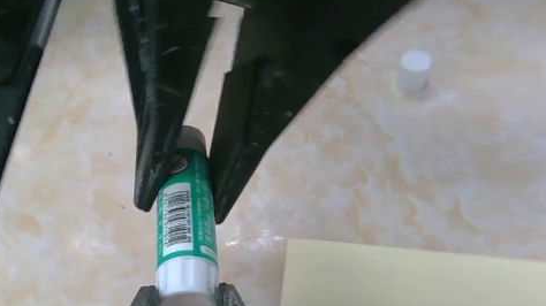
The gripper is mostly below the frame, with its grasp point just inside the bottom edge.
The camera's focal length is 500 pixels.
What side-to-side motion aligns the claw with the small white cap located at column 417, row 61 in inches?
5.8 in right
How far does the hand need to go straight ahead to be even with the small white cap located at column 417, row 61 in inches?
about 8.7 in
